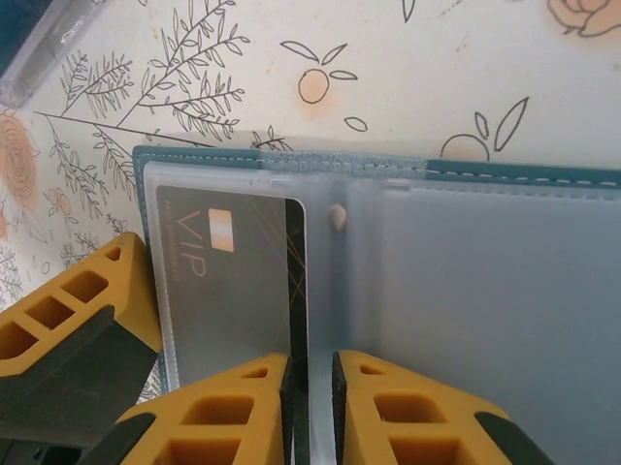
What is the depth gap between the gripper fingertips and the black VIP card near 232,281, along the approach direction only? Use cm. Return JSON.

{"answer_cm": 2.4}

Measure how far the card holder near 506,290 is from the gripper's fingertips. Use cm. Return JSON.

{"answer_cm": 4.8}

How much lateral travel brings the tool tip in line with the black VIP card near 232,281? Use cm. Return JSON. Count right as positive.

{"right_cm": -2.3}

